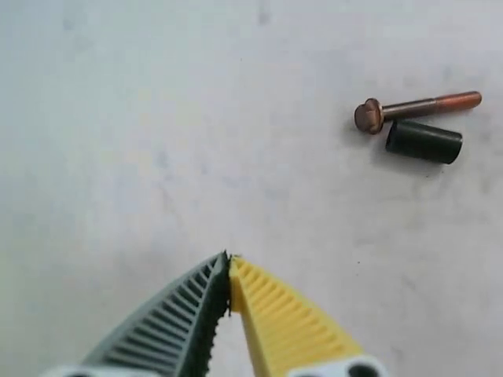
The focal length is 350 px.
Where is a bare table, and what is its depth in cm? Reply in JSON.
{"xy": [157, 118], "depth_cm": 22.0}
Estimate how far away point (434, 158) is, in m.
0.19
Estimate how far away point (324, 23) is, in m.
0.25
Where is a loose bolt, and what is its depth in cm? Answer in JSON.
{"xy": [416, 108], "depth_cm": 20.4}
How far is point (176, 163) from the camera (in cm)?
20.6
